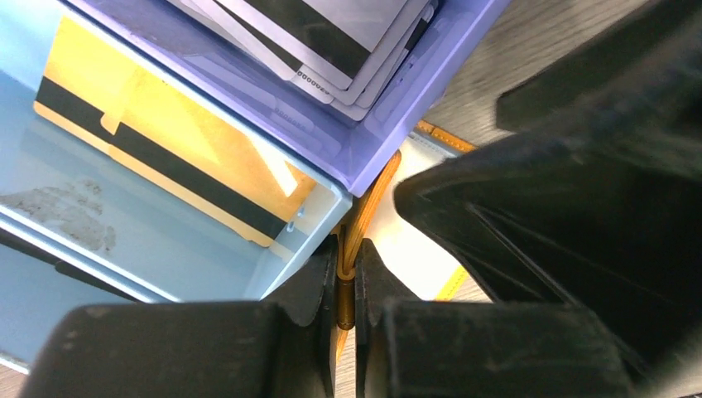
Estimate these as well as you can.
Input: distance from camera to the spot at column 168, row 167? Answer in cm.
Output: around 16.7 centimeters
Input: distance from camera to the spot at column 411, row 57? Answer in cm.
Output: around 13.6 centimeters
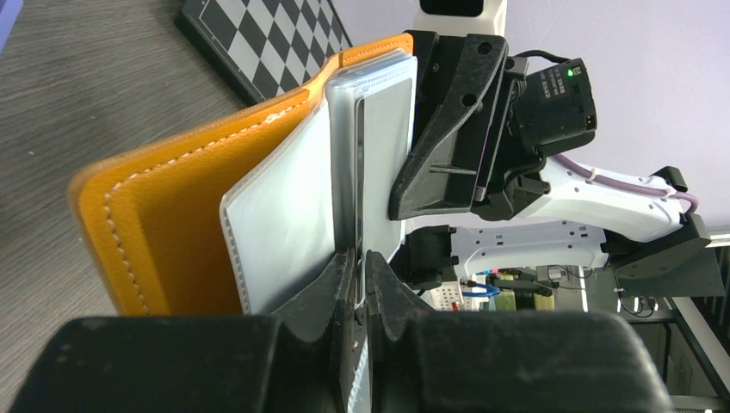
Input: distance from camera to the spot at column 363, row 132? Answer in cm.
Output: around 13.1 centimeters
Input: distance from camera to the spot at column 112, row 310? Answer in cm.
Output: around 22.6 centimeters
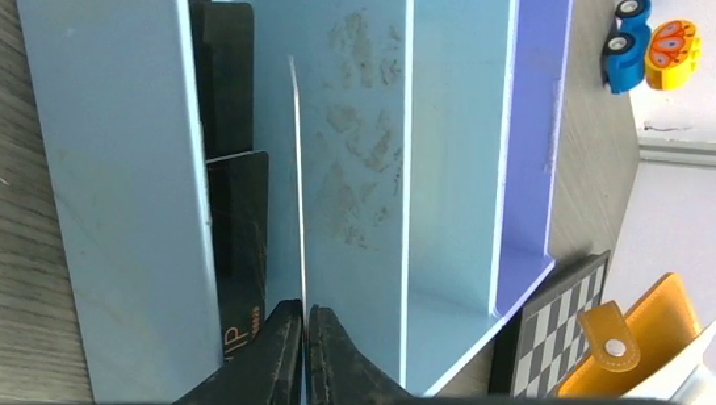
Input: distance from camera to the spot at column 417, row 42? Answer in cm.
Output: around 23.4 centimeters
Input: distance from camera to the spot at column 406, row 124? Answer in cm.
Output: around 16.0 centimeters
